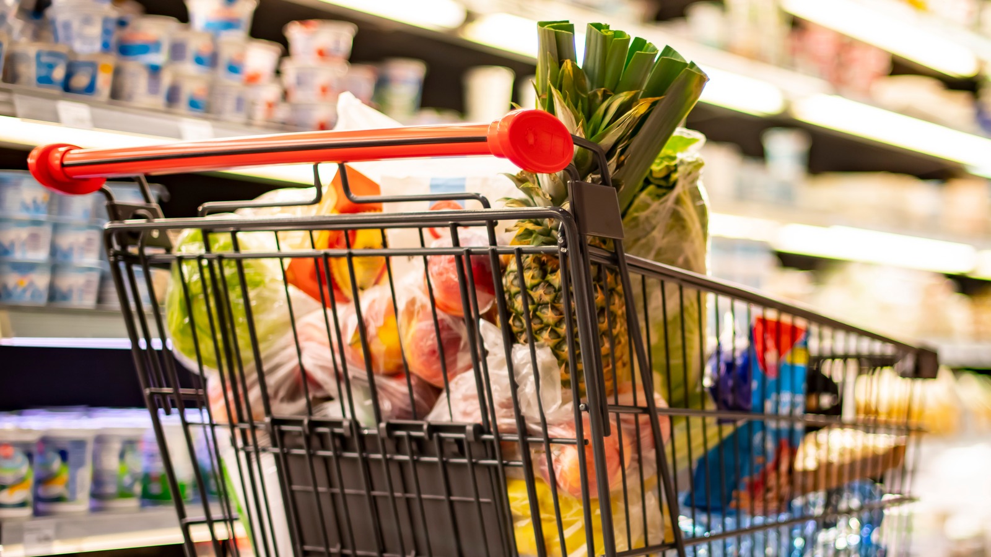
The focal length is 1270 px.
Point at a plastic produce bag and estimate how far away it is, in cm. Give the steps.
Location: (682, 247)
Edges: (676, 131), (685, 470)
Size in pixels = sqrt((685 - 676)^2 + (470 - 131)^2) = 339 px
Real size ≈ 34.5 cm
Distance from the camera = focal length * real size / size in pixels = 1270 * 34.5 / 339 = 129.2 cm
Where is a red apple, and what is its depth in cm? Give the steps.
Location: (450, 275)
Edges: (459, 316), (463, 229)
Size in pixels = sqrt((463 - 459)^2 + (316 - 229)^2) = 87 px
Real size ≈ 7.6 cm
Distance from the camera = focal length * real size / size in pixels = 1270 * 7.6 / 87 = 110.9 cm
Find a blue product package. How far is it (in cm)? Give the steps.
Location: (757, 438)
Edges: (728, 512), (793, 323)
Size in pixels = sqrt((793 - 728)^2 + (512 - 323)^2) = 200 px
Real size ≈ 22.2 cm
Distance from the camera = focal length * real size / size in pixels = 1270 * 22.2 / 200 = 141.0 cm
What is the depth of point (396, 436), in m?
1.097
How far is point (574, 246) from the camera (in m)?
0.958
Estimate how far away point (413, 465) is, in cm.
108.5
